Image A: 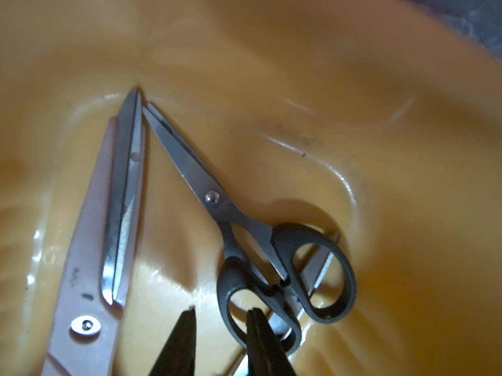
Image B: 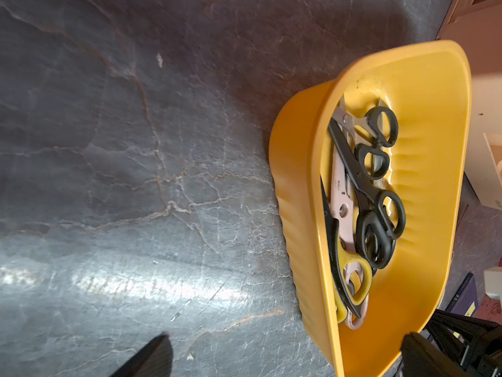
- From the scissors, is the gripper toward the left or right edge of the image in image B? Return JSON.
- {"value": "left"}
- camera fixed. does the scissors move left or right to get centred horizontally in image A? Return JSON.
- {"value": "right"}
